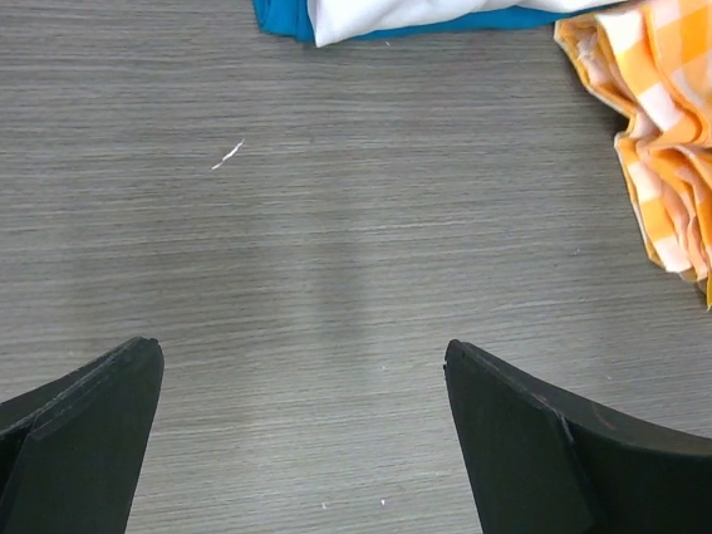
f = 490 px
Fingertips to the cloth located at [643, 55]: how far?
267 mm

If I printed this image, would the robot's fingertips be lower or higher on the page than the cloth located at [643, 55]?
lower

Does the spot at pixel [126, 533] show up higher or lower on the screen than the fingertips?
lower

